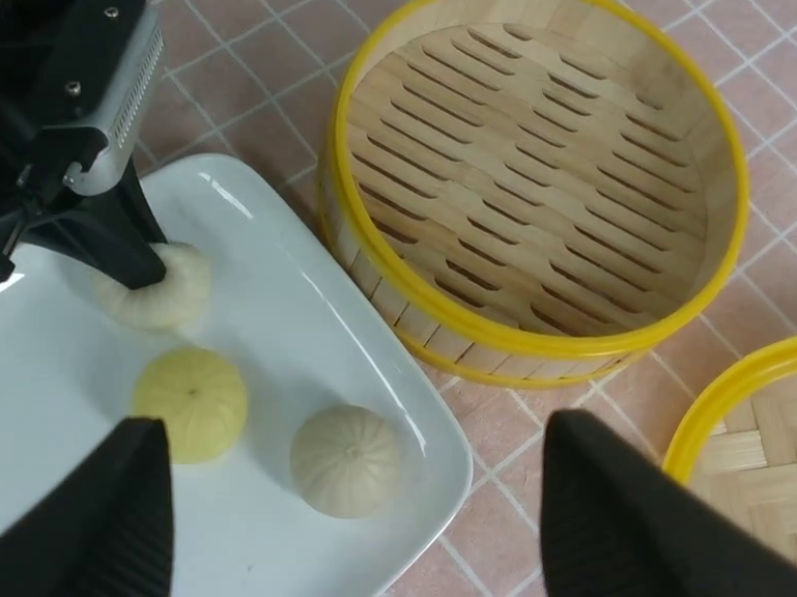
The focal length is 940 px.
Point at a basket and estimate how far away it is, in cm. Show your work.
Location: (533, 175)
Edges: (397, 10), (658, 342)
Size in pixels = sqrt((658 - 397)^2 + (342 - 10)^2) = 422 px
Real size: about 22.4 cm
Distance = focal length * real size / size in pixels = 940 * 22.4 / 422 = 49.9 cm
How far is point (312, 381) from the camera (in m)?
0.485
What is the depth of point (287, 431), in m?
0.473
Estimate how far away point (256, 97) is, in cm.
56.2
